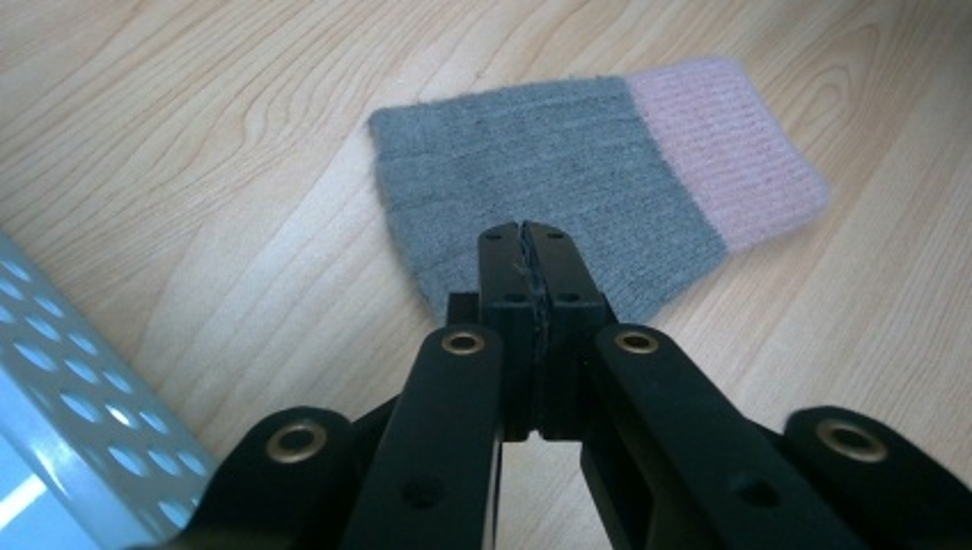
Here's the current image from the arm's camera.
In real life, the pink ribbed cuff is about 8 cm long.
